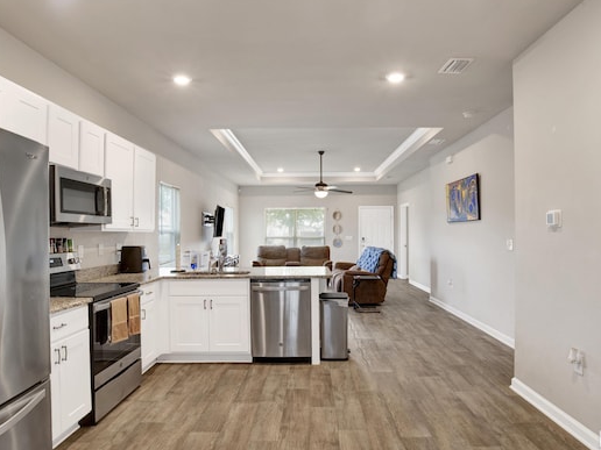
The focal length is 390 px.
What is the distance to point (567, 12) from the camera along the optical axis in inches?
97.6

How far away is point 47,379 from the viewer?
189 cm

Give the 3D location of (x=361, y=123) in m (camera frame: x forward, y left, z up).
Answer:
(4.86, -0.75, 1.25)

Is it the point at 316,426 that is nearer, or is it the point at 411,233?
the point at 316,426

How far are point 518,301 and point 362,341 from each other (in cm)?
195

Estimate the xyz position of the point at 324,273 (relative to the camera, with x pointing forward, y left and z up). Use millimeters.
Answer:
(3899, -239, -489)

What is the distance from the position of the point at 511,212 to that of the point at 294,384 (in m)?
2.99

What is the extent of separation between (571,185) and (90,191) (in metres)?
3.36

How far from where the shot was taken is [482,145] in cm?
497

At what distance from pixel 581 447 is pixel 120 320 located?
3.07m

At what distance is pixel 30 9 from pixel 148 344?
103 inches

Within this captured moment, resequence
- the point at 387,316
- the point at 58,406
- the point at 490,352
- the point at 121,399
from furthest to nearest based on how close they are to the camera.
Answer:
the point at 387,316, the point at 490,352, the point at 121,399, the point at 58,406

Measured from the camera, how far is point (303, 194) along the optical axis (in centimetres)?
1102

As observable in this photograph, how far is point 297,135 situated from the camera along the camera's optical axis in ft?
20.8

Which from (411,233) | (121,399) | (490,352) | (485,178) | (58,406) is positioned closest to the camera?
(58,406)

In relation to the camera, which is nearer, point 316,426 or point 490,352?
point 316,426

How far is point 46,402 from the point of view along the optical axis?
185 cm

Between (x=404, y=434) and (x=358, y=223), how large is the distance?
8.72 meters

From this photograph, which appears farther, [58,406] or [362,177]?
[362,177]

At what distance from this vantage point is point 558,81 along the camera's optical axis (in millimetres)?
2597

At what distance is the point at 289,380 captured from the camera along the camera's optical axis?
3.41m

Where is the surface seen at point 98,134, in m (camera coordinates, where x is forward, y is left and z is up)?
(3.22, 1.64, 0.73)

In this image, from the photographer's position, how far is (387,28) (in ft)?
8.71
